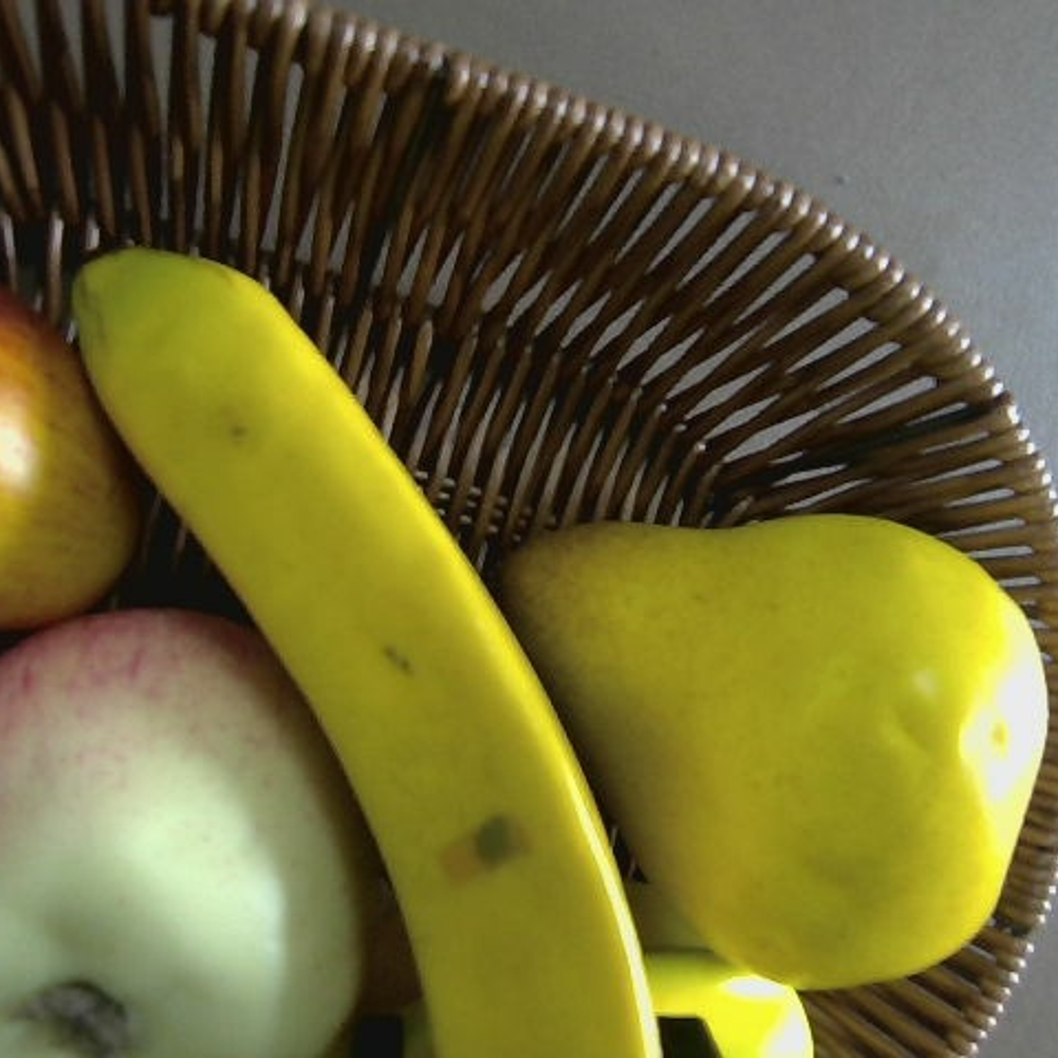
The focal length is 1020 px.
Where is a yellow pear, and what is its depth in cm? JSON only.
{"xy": [801, 699], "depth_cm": 14.5}
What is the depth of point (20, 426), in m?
0.137
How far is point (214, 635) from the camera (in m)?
0.149
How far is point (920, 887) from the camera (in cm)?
14.5
